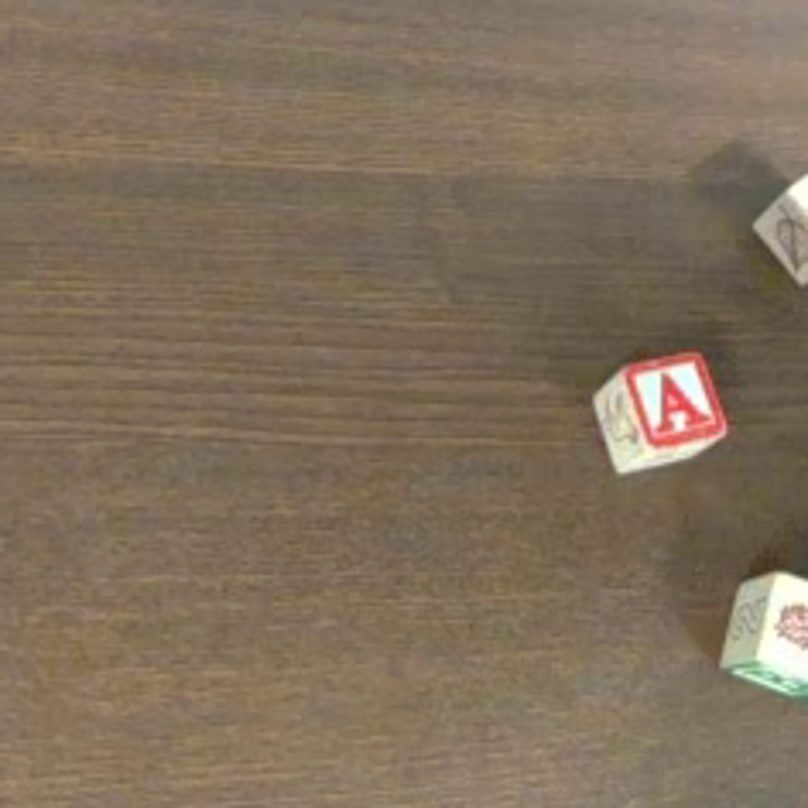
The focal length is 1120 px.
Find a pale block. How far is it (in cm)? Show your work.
Location: (796, 621)
Edges: (778, 688), (806, 579)
Apparent size = sqrt((806 - 778)**2 + (688 - 579)**2) = 113 px
Actual size ~ 3.6 cm
Depth = focal length * actual size / apparent size = 1120 * 3.6 / 113 = 35.7 cm
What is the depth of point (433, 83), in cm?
43.1
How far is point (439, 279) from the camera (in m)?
0.405
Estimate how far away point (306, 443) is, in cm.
37.8
